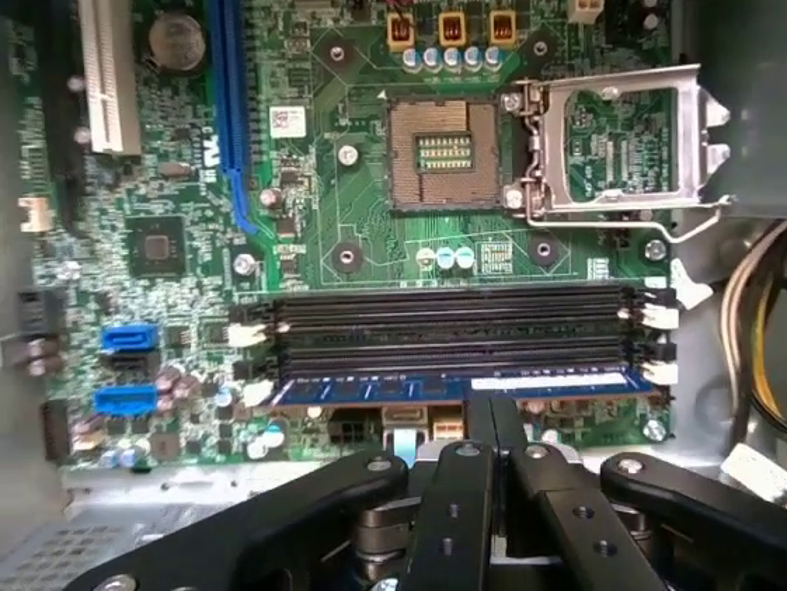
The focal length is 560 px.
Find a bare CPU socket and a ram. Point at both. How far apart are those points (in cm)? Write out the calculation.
Bare CPU socket: pixel (442, 150), depth ≈ 20.6 cm
Ram: pixel (365, 389), depth ≈ 19.7 cm
Gap in the image plane ≈ 9.1 cm
Depth gap = 20.6 - 19.7 = 0.9 cm
Total distance = sqrt(gap in the image plane^2 + depth gap^2) = sqrt(9.1^2 + 0.9^2) = 9.1 cm
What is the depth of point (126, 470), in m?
0.23
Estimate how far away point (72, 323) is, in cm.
21.0
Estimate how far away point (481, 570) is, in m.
0.07
